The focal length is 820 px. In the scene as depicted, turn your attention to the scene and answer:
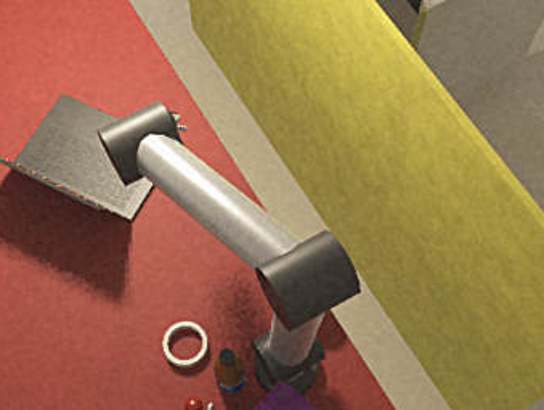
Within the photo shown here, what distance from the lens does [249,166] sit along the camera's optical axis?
2.90m

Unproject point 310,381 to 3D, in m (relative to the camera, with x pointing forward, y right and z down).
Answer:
(1.691, 0.079, 0.364)

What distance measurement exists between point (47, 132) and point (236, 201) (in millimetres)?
908

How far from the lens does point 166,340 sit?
5.698ft

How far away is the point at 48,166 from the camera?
6.294ft

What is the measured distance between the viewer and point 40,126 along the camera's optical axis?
1.96 metres

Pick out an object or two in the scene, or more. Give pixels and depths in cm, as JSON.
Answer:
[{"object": "bottle", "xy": [230, 373], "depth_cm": 156.2}, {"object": "laptop", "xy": [77, 159], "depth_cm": 192.6}]

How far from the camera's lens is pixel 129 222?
1.86m

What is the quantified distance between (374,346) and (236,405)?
1.02 m

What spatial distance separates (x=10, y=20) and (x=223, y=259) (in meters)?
0.86

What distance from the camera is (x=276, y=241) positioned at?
1148mm

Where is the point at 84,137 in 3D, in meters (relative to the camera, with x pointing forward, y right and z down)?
(1.952, -0.445, -0.159)

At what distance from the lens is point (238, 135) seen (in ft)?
9.69

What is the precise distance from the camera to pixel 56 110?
78.04 inches

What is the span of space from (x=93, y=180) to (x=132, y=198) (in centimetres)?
10.2
